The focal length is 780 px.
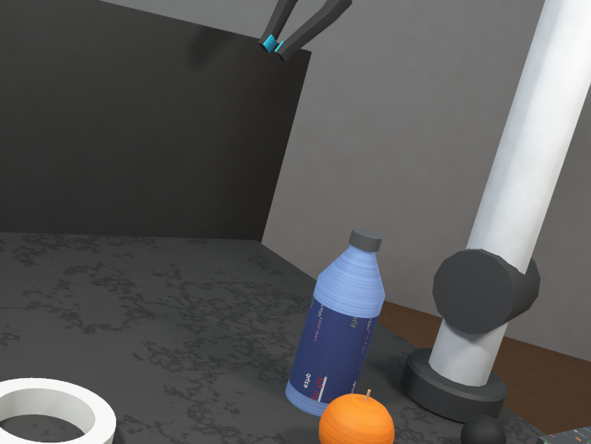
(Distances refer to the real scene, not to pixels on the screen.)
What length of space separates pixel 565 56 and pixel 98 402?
528 mm

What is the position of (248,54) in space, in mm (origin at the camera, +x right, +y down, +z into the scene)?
(-67, -240, 1127)

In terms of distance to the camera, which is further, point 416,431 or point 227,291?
point 227,291

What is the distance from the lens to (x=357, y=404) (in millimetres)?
669

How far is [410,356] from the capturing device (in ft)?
2.86

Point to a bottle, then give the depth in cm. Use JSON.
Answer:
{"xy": [338, 326], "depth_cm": 73.3}

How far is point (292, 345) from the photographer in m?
0.90

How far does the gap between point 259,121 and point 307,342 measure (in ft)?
1.67

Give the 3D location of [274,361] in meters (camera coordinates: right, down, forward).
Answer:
(-0.023, 0.150, 0.847)

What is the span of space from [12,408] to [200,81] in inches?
23.35

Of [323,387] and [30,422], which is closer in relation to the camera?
[30,422]

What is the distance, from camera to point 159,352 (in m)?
0.80

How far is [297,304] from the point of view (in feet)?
3.38

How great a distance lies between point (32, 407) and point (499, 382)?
19.49 inches

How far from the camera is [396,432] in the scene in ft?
2.52

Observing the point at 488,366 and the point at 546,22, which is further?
the point at 488,366

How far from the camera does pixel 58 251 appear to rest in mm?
989

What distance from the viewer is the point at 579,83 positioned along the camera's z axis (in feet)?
2.48
